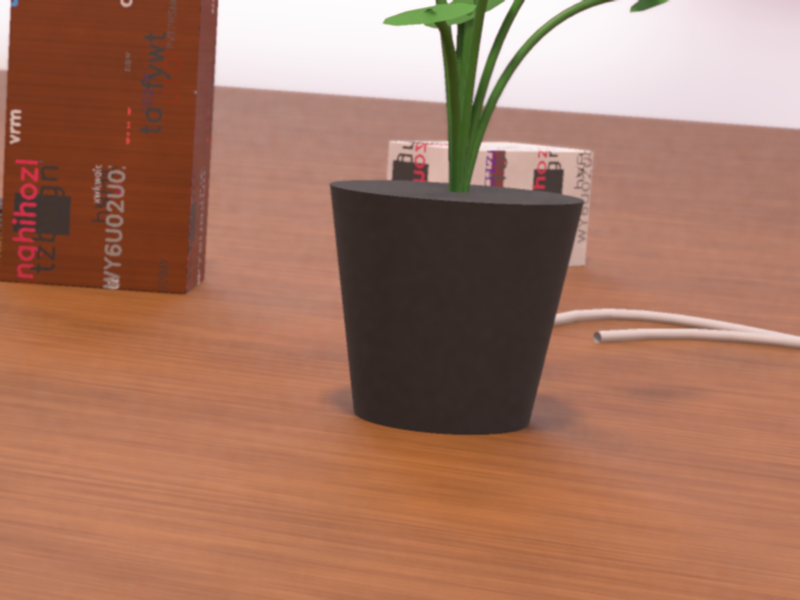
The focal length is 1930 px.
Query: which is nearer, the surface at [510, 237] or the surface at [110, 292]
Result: The surface at [510, 237]
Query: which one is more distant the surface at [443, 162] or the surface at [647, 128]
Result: The surface at [647, 128]
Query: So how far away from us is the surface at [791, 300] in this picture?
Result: Approx. 118.9 centimetres
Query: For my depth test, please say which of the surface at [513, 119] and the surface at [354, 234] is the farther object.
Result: The surface at [513, 119]
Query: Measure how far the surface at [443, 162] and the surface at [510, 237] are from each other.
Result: Approx. 55.0 centimetres
